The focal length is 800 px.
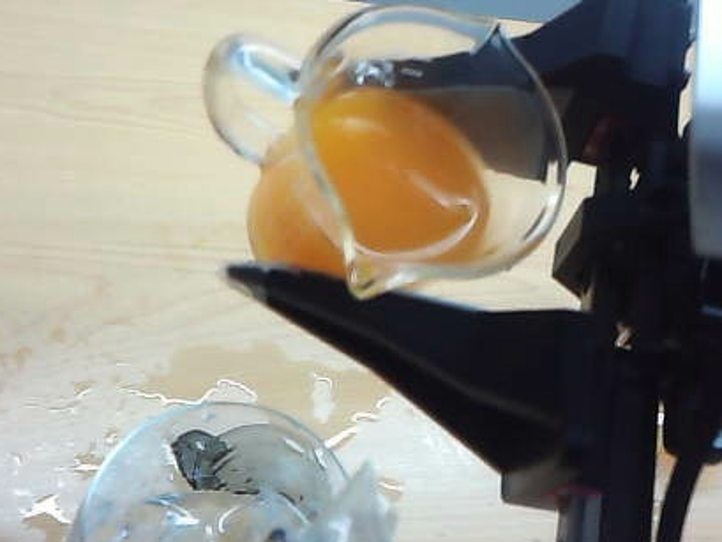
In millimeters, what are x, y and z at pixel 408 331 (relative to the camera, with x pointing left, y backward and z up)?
(-10, -168, -13)

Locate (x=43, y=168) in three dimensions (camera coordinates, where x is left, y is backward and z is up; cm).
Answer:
(20.8, -52.9, 6.7)

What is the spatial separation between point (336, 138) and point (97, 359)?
0.32 meters

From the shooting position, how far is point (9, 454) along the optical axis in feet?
1.29

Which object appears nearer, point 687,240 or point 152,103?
point 687,240

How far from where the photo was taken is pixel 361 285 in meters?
0.17

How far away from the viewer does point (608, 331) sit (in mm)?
168

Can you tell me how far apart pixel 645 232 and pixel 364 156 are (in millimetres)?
64

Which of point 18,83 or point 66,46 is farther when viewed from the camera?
point 66,46

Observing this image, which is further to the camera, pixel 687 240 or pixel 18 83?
pixel 18 83

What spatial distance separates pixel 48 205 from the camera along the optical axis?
50.8cm

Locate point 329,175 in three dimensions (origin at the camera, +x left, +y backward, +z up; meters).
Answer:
(0.007, -0.165, 0.020)

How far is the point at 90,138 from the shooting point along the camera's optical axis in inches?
22.06

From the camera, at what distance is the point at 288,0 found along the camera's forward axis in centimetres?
75.9

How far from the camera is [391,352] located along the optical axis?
17.3cm

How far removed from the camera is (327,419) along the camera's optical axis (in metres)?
0.45

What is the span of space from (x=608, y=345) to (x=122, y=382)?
1.075 feet

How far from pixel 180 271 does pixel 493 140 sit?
1.175 ft

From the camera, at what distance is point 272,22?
72.5 centimetres

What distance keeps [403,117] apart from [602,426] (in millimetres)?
75

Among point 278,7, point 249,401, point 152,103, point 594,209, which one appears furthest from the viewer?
point 278,7

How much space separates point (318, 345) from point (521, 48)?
31.4 centimetres

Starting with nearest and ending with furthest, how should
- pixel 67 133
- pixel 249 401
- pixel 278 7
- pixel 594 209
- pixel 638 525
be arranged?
pixel 638 525, pixel 594 209, pixel 249 401, pixel 67 133, pixel 278 7
